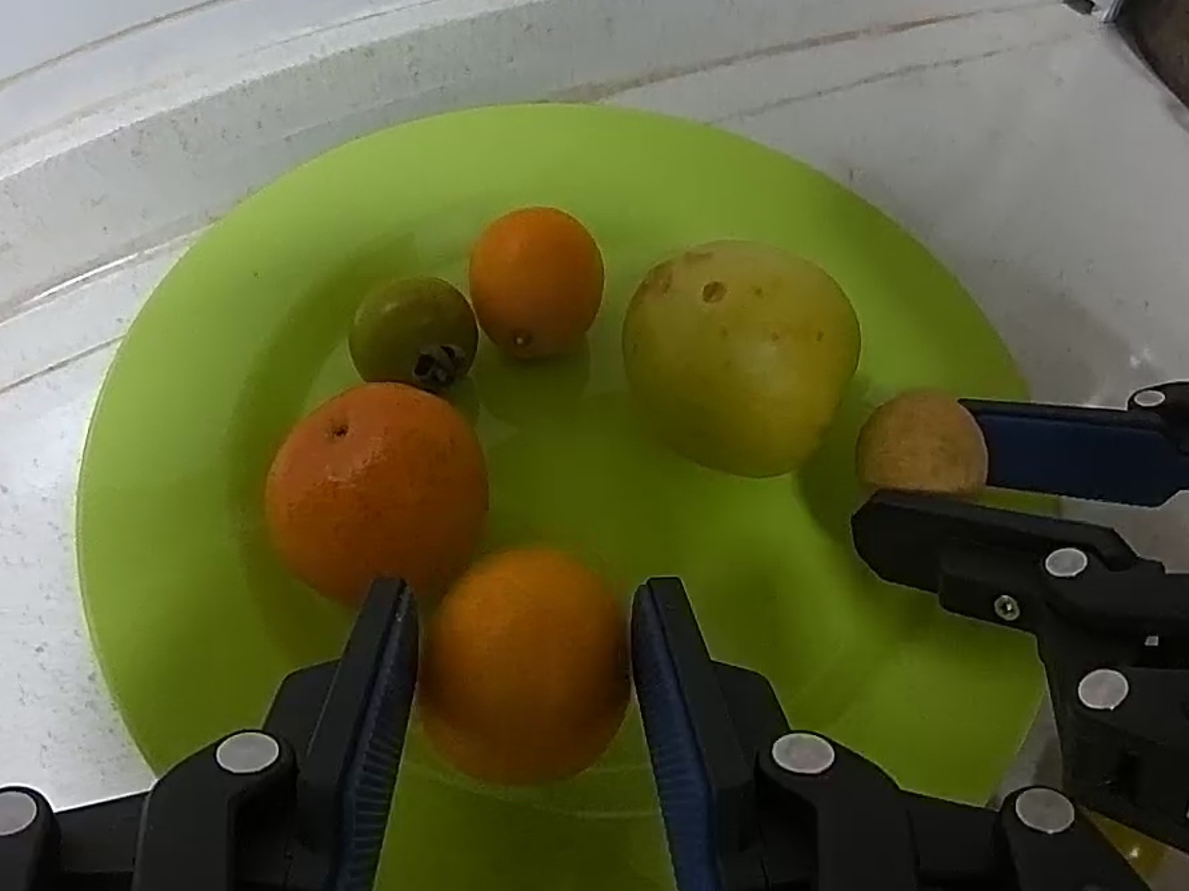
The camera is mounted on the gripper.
[request] In the photo, is the small orange at (535, 283) right or left of the big yellow-green apple at (741, 356)?
[reply] left
[request] Which way in the image, up or down, should the robot move the larger orange at (377, 492) to put it at the big yellow-green apple at (741, 356)?
[reply] up
[request] is a 3 cm opening between the fingers wide enough for the big yellow-green apple at (741, 356)? (Y/N)
[reply] N
[request] Which direction on screen, down or up, brings the small orange at (535, 283) to the small round tan fruit at (921, 442)?
[reply] down
[request] Take the round lime-green plastic plate at (908, 689) as the reference point: in the frame, is the small dark green fruit at (415, 332) up or down from it?
[reply] up
[request] Does the small dark green fruit at (415, 332) appear to the left or to the right of the small round tan fruit at (921, 442) in the frame?
[reply] left
[request] answer left or right: which way must the larger orange at (377, 492) move to be horizontally centred in the image?
[reply] right
